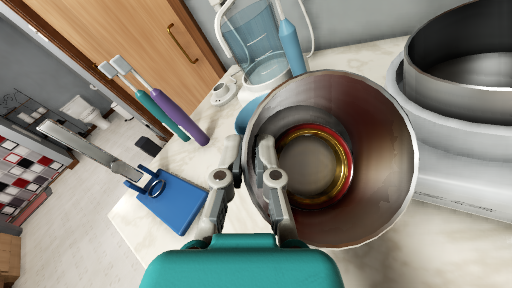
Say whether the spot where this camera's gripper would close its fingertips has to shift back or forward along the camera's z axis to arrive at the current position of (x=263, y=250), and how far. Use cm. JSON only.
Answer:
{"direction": "back", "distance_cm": 6.3}

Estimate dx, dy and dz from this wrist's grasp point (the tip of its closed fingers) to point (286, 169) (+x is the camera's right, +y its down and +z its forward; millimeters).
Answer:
(31, 16, 44)

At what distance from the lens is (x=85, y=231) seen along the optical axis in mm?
1966

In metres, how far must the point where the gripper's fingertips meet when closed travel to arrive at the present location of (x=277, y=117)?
0.060

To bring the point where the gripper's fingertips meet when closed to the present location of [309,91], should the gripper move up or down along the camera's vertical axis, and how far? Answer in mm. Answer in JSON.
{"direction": "up", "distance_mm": 45}

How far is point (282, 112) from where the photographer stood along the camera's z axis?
0.546 ft

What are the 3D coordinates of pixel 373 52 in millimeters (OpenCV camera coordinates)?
(238, -185, 375)

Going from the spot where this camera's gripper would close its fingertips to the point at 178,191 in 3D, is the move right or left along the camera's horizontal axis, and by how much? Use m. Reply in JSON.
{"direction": "left", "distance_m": 0.145}

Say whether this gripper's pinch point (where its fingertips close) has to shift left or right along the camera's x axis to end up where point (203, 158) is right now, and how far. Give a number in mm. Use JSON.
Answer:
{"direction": "left", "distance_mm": 112}

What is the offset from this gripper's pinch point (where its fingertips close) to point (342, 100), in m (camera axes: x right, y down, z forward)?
(0.069, -0.039, 0.018)

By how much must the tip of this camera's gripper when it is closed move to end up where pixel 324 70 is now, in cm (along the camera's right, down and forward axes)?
(4.4, -4.9, -1.2)

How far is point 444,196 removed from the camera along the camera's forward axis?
16.8 centimetres

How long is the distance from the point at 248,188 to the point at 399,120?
3.91 inches

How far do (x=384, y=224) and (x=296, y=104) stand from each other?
0.350ft

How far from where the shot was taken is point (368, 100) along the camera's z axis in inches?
4.78

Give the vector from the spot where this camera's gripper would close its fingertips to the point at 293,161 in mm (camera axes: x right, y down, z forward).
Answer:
(38, 9, 45)

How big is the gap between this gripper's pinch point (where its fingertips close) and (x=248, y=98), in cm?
23.9

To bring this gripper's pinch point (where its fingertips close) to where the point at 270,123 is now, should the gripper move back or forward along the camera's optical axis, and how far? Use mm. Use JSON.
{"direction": "forward", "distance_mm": 46}

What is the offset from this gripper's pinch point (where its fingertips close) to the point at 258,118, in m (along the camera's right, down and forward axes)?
(0.006, -0.022, -0.004)

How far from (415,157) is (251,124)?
9.7cm
